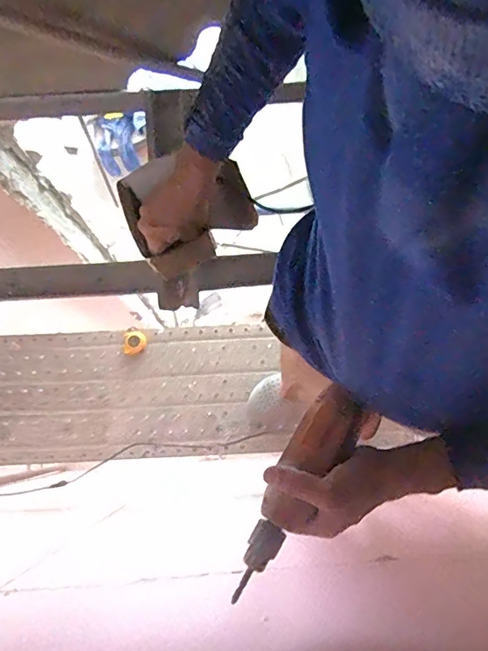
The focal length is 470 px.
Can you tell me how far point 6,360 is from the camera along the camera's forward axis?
1650 millimetres

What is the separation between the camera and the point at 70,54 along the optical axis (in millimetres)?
708

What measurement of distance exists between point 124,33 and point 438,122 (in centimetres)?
48.6

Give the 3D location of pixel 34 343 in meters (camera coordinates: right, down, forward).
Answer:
(-0.709, 0.060, 1.601)

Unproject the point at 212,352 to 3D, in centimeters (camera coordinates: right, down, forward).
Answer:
(-10.8, 9.2, 160.6)

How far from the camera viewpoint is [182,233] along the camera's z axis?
630mm

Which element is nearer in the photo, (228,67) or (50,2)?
(228,67)

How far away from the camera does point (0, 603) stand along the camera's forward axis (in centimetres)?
65.5

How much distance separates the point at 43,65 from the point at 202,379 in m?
1.061

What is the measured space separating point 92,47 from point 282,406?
44.52 inches

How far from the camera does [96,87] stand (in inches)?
30.67

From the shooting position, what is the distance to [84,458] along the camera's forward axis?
60.41 inches

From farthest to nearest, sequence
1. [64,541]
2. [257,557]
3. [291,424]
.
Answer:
[291,424]
[64,541]
[257,557]

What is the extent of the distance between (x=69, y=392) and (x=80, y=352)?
0.443 ft

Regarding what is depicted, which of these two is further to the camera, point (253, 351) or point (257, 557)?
point (253, 351)

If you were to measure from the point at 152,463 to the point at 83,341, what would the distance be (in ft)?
1.545

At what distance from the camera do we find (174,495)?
1.452 meters

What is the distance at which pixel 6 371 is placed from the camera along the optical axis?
163.2cm

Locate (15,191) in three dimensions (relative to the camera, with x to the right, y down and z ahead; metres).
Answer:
(-0.540, -0.317, 1.118)

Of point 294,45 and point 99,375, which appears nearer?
point 294,45

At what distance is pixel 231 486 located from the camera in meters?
1.440

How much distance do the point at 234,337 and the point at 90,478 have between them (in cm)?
64.3

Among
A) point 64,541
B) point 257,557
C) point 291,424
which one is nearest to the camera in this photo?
point 257,557
